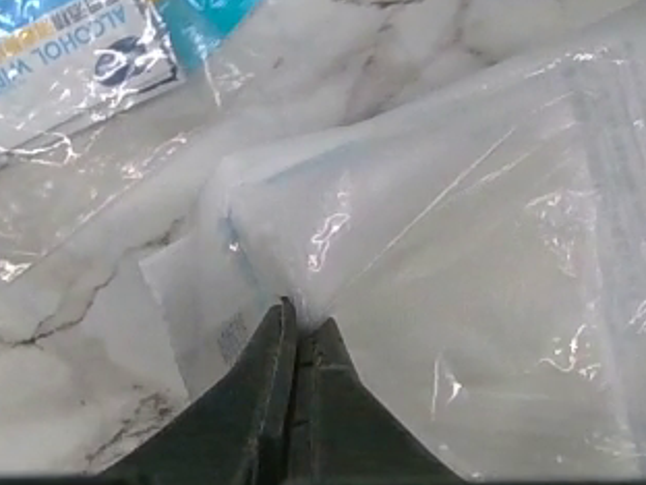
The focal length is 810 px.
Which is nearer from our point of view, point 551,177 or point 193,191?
point 551,177

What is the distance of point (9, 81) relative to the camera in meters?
0.190

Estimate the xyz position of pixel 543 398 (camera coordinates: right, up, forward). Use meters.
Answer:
(0.039, -0.028, 0.142)

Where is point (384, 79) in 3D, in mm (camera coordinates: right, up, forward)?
(17, 45, 224)

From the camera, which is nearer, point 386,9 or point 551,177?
point 551,177

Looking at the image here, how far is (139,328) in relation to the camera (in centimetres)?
22.2

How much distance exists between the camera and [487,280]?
0.141 m

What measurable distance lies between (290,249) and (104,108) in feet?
0.274

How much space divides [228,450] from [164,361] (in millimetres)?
144

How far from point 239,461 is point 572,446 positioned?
8.1 cm

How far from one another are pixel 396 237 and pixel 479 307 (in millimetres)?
20

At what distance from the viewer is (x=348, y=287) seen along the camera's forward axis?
0.136 meters

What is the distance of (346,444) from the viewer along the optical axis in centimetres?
8.6

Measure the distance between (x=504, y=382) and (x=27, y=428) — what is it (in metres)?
0.138

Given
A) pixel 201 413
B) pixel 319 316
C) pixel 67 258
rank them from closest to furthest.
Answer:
pixel 201 413, pixel 319 316, pixel 67 258

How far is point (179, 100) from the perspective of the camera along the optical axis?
0.695 ft

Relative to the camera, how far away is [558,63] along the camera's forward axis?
13.6 centimetres

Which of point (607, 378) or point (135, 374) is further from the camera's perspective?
point (135, 374)

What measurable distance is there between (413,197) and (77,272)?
0.114 m

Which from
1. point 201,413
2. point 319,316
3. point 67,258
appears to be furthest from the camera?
point 67,258

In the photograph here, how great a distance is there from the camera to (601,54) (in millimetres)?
136

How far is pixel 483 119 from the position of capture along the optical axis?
13.6cm

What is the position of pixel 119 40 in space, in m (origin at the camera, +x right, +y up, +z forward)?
(-0.047, 0.047, 0.187)
